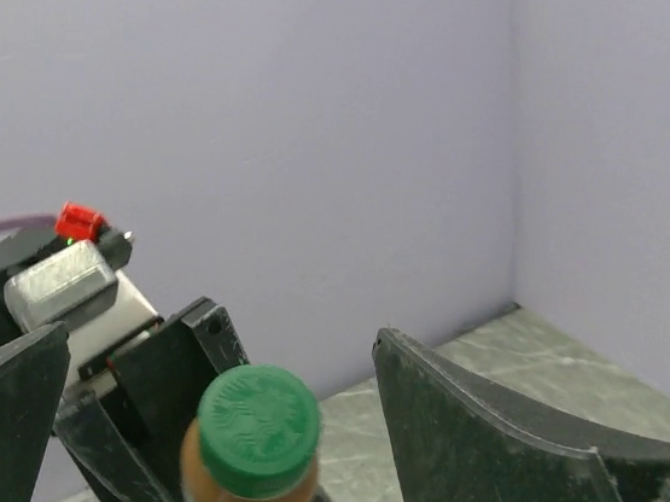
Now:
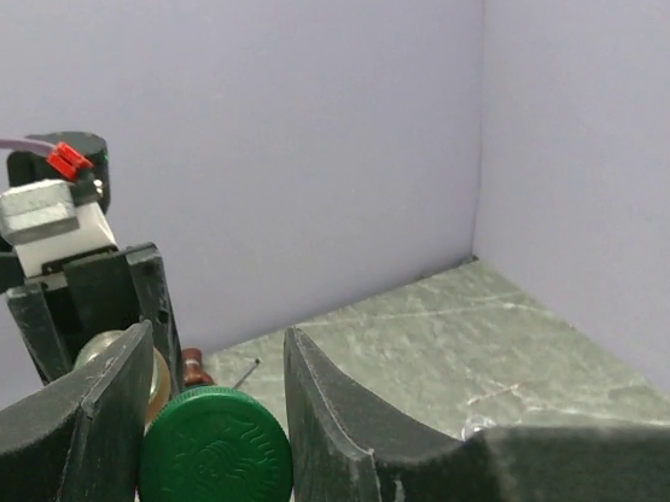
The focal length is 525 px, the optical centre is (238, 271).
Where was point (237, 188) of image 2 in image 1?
[267, 257]
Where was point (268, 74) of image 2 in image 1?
[296, 135]
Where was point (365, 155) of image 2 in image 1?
[399, 210]
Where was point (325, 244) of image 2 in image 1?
[362, 306]
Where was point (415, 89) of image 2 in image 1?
[449, 139]
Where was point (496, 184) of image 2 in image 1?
[539, 229]
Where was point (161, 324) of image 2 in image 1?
moved
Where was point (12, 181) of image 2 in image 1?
moved
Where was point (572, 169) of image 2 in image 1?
[633, 216]
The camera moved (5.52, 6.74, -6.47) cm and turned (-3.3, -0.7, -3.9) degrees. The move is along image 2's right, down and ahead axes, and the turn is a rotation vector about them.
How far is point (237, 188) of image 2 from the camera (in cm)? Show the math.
In image 1: (267, 257)
Lens distortion: small
With the camera's turn undone = (267, 257) rotated by (3.3, 0.7, 3.9) degrees = (275, 229)
Parallax in y = 229 - 188 = 41 px
Pixels from centre = 229 - 271 = -42 px
Depth = (focal length * move down - pixels from centre * move ahead) / parallax = (525 * 6.74 - (-42) * (-6.47)) / 41 = (3538.5 - 271.74) / 41 = 3266.76 / 41 = 79.7 cm
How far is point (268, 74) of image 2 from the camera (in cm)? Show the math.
In image 1: (296, 135)
Lens distortion: small
With the camera's turn undone = (296, 135) rotated by (3.3, 0.7, 3.9) degrees = (314, 107)
Parallax in x = 314 - 268 = 46 px
Pixels from centre = 314 - 238 = 76 px
Depth = (focal length * move right - pixels from centre * move ahead) / parallax = (525 * 5.52 - 76 * (-6.47)) / 46 = (2898 - (-491.72)) / 46 = 3389.72 / 46 = 73.7 cm
